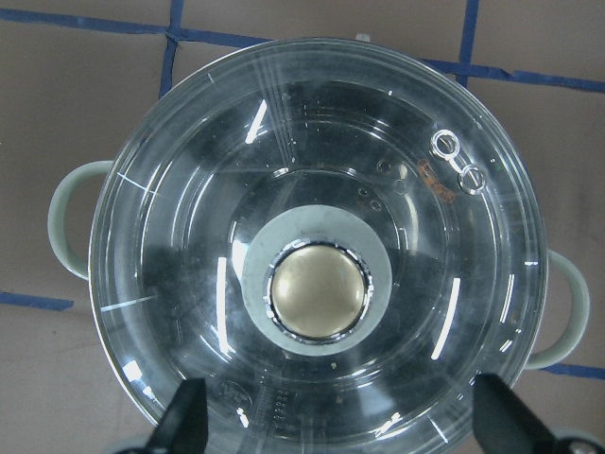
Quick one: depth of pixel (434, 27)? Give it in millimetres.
361 millimetres, roughly.
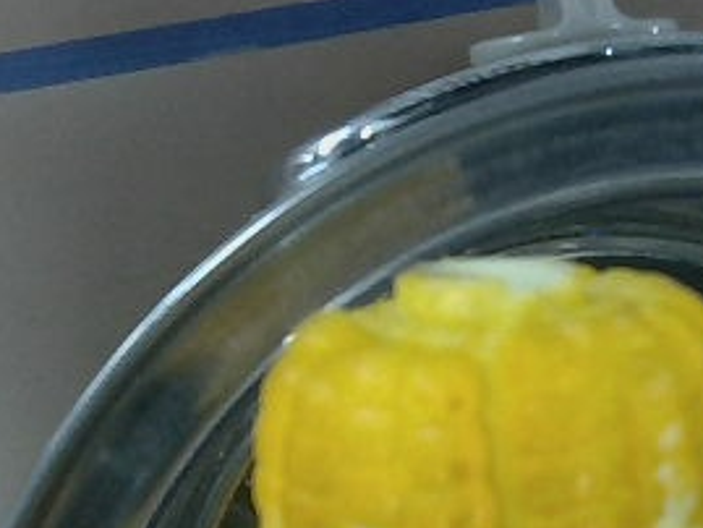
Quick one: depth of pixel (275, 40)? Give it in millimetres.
308 millimetres, roughly.
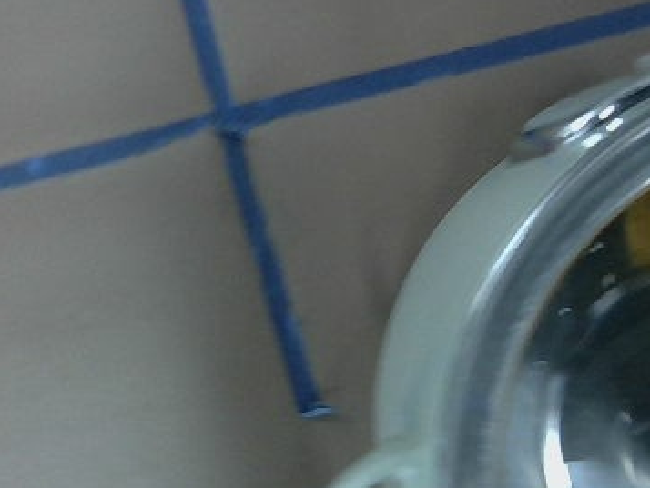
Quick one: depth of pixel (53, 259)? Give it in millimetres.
350 millimetres, roughly.
